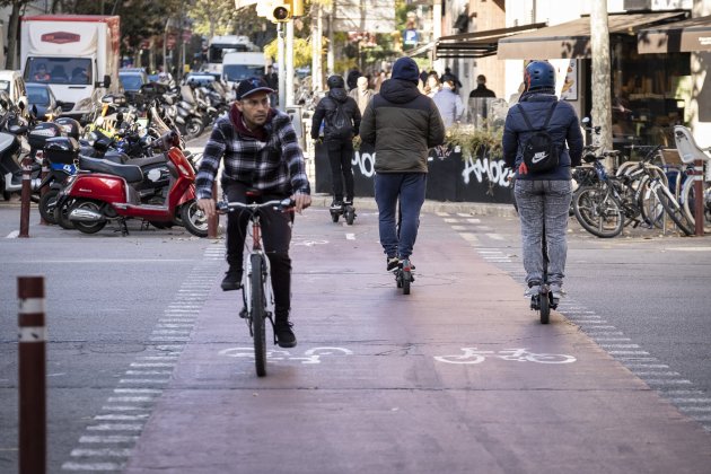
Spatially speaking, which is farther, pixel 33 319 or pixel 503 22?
pixel 503 22

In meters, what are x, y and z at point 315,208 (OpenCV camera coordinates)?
(-0.58, -0.41, 23.09)

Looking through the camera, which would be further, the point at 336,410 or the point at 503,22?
the point at 503,22

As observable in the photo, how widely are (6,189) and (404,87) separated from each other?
35.9ft

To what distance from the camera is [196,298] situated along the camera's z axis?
12555 millimetres

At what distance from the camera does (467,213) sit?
74.4 ft

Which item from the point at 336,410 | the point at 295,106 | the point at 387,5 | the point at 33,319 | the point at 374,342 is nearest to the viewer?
the point at 33,319

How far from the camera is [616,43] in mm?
27469

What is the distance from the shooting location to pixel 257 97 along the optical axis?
908 cm

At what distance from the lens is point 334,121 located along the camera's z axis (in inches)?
782

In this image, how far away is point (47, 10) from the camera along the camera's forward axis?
7412 centimetres

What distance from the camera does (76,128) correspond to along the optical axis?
906 inches

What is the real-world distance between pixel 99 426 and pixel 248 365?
1906mm

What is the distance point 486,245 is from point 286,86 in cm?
1243

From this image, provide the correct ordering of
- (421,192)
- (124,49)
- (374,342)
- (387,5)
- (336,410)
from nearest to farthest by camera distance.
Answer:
(336,410) → (374,342) → (421,192) → (387,5) → (124,49)

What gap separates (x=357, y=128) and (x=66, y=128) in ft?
15.7

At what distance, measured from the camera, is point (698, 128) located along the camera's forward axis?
24.8 meters

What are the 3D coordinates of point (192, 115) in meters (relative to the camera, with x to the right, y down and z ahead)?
(-4.50, -3.35, 44.22)

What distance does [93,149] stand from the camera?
2041cm

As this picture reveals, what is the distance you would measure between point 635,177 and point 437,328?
866cm

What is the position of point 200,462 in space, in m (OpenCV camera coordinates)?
(-0.65, 0.94, 6.73)

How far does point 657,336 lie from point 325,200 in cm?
1316

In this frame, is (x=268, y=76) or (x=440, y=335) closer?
(x=440, y=335)
